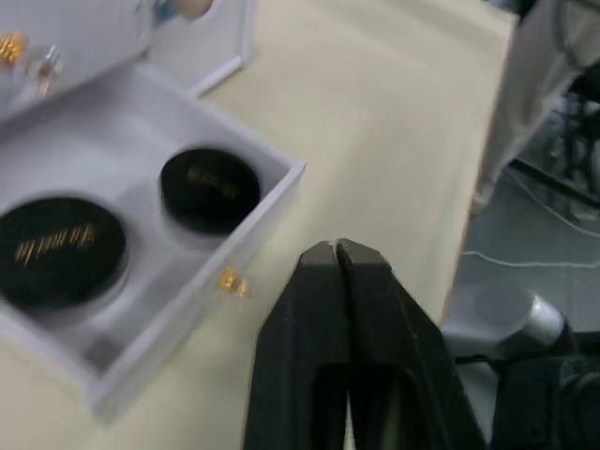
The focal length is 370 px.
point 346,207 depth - 11 in
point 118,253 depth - 6 in
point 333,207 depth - 11 in
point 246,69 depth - 14 in
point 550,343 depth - 15 in
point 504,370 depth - 15 in
